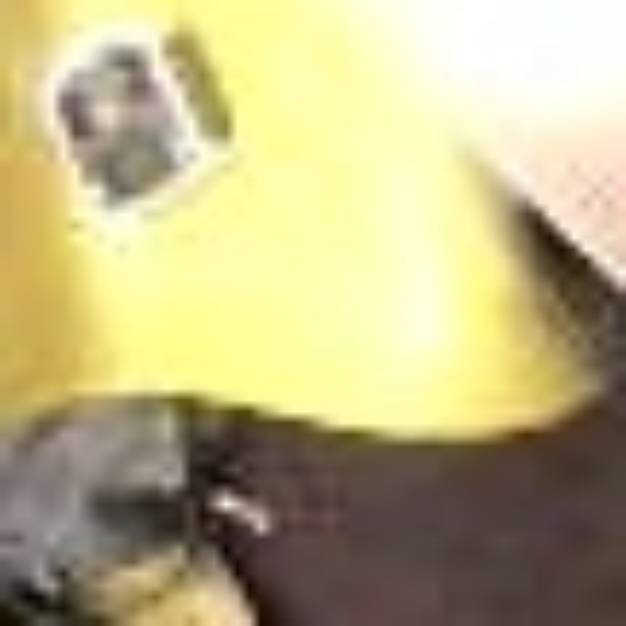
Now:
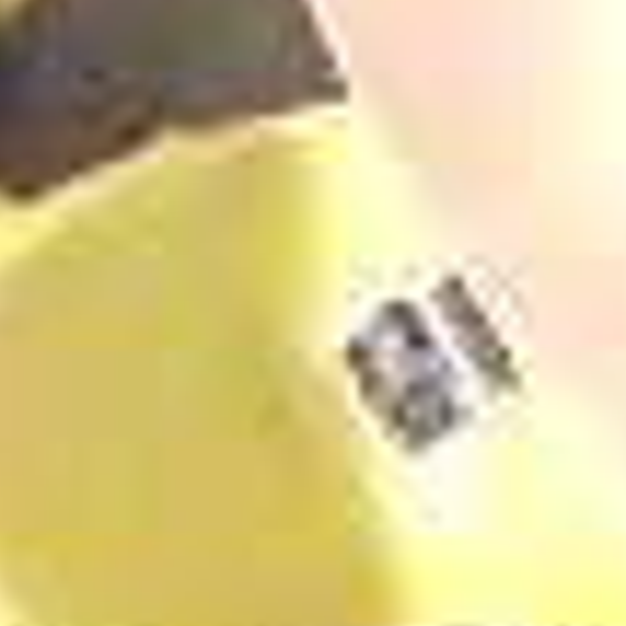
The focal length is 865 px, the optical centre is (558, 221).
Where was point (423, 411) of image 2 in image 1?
[134, 164]
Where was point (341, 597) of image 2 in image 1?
[41, 348]
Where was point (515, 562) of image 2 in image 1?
[221, 319]
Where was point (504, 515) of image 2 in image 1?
[214, 267]
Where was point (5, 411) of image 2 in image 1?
out of view
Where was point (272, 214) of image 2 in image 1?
out of view
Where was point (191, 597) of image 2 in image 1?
out of view
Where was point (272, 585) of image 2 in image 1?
out of view
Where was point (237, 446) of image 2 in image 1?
out of view
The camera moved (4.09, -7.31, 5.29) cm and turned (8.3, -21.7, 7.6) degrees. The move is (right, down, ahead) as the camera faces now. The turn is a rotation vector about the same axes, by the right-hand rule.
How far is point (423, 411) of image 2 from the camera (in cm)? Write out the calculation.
In image 1: (134, 164)
Lens distortion: too large to triangulate
Depth: about 71.9 cm
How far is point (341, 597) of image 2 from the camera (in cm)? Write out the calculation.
In image 1: (41, 348)
Lens distortion: too large to triangulate
Depth: about 73.0 cm
